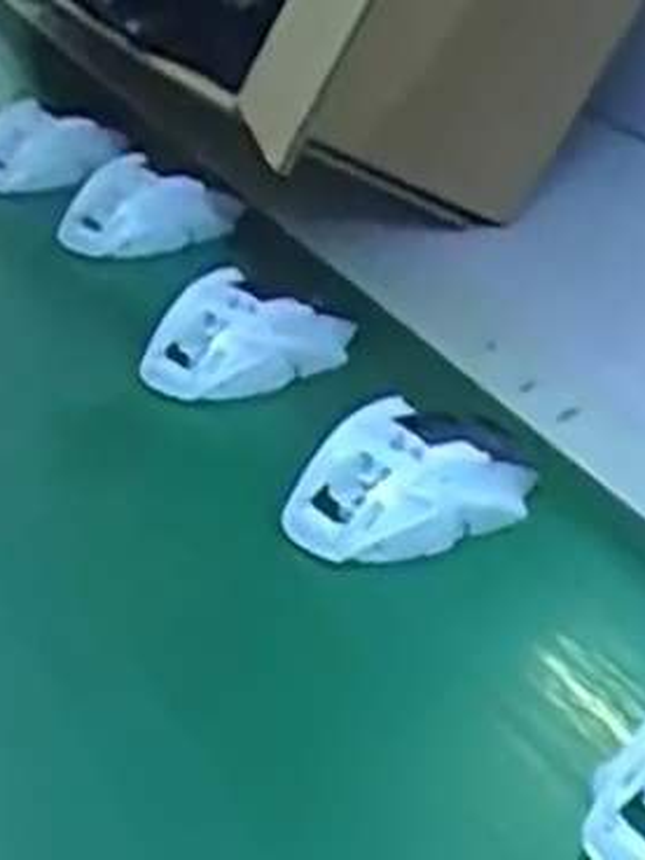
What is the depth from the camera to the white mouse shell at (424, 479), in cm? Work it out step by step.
Edge pixels: (298, 478), (538, 478)
Physical size across the line of sight: about 9.9 cm
Size in the image = 538 - 298 = 240 px
Focal length: about 1500 px
Distance = focal length * physical size / size in the image = 1500 * 9.9 / 240 = 61.9 cm
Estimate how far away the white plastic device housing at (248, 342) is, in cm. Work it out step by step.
Edge pixels: (152, 334), (354, 334)
Physical size across the line of sight: about 10.0 cm
Size in the image = 354 - 152 = 202 px
Distance = focal length * physical size / size in the image = 1500 * 10.0 / 202 = 74.3 cm
